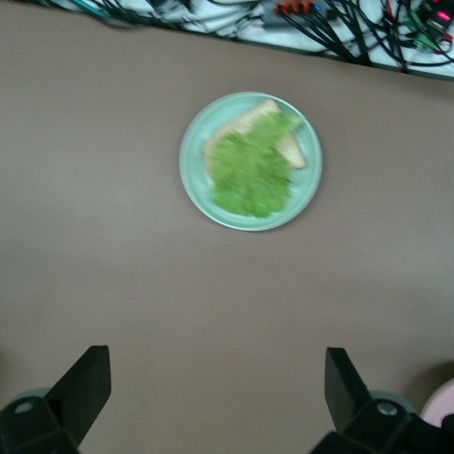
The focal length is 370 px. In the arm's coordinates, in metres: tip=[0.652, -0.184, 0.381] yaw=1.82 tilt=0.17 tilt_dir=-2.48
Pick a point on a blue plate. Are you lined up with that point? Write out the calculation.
Blue plate: at (228, 108)
Going straight down, the gripper lands at: (251, 290)
Offset right in the image: about -0.025 m
Offset up in the image: about 0.259 m
Image right, in the arm's axes = (cos(yaw), sin(yaw)) = (cos(1.82), sin(1.82)) = (-0.247, 0.969)
Image up, in the arm's axes = (-sin(yaw), cos(yaw)) = (-0.969, -0.247)
Move = offset right * image right + offset up * image up = -0.025 * (-0.247, 0.969) + 0.259 * (-0.969, -0.247) = (-0.245, -0.088) m
New position = tip + move = (0.652, -0.184) + (-0.245, -0.088) = (0.407, -0.272) m
Length of the move = sqrt((-0.245)^2 + (-0.088)^2) = 0.260 m
Lined up (within 0.02 m)? 0.260 >= 0.02, so no
